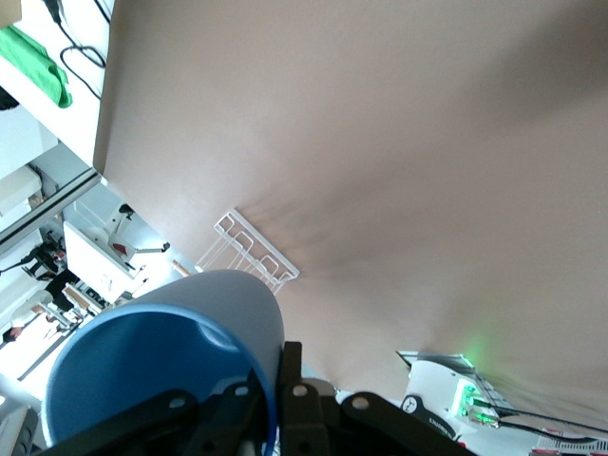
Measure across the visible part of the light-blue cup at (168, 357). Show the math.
Physical size ~ 7.6 cm
Endpoints: (60, 353), (278, 363)
Size in the image = sqrt((278 - 60)**2 + (363 - 353)**2) = 218 px
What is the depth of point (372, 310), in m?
0.85
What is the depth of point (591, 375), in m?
0.61
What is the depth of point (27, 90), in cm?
101.8
